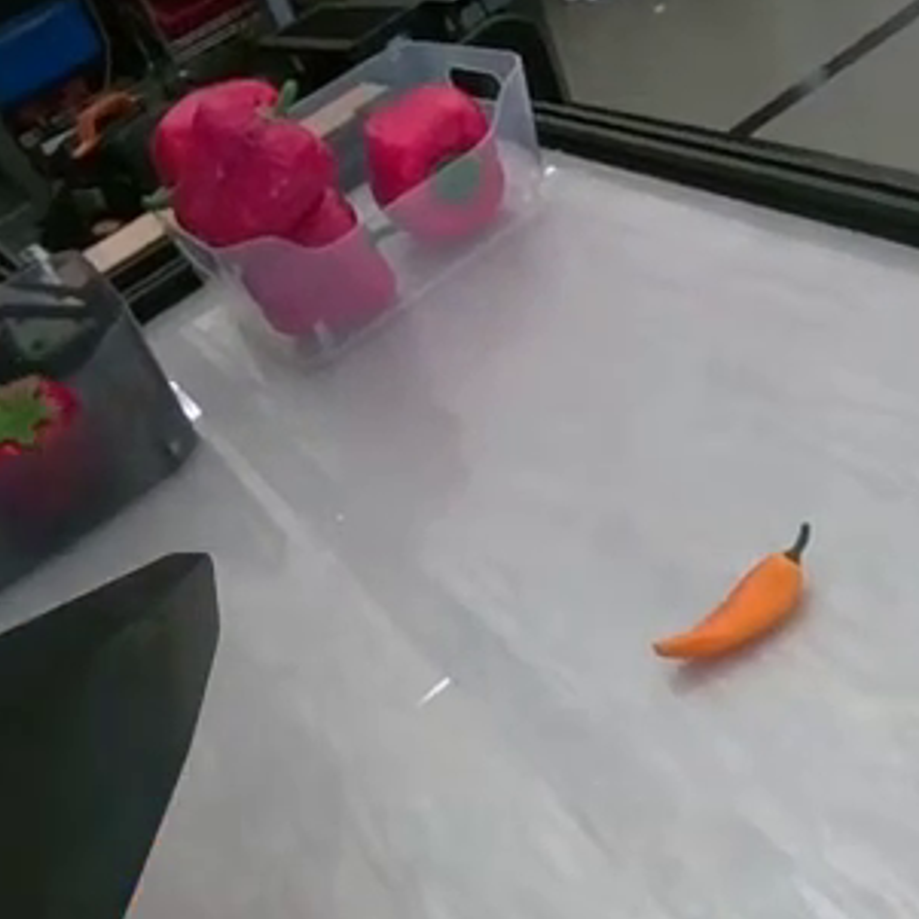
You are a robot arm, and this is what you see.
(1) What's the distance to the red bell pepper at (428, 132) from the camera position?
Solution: It's about 52.3 centimetres away.
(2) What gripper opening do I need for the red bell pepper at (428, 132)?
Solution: The red bell pepper at (428, 132): about 6.8 centimetres.
